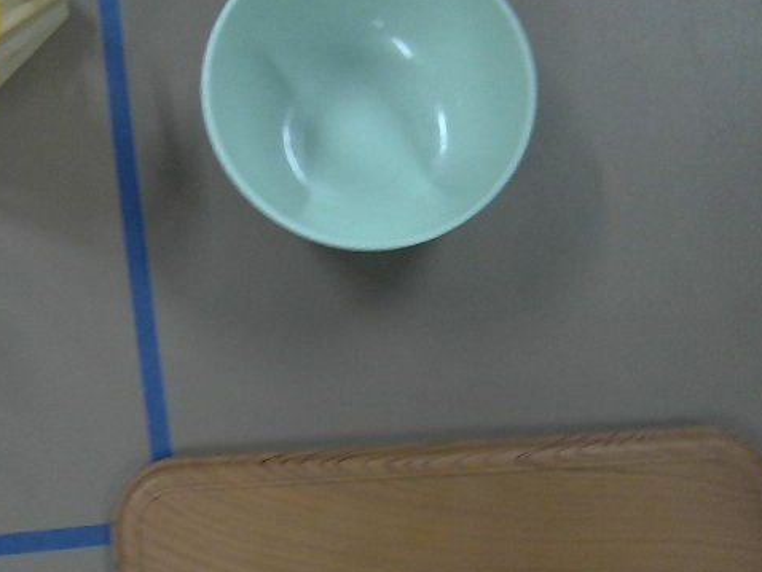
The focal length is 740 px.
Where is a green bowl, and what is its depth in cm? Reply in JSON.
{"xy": [369, 115], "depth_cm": 34.7}
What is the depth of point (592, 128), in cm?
35.2
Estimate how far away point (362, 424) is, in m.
0.344
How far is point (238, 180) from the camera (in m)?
0.295
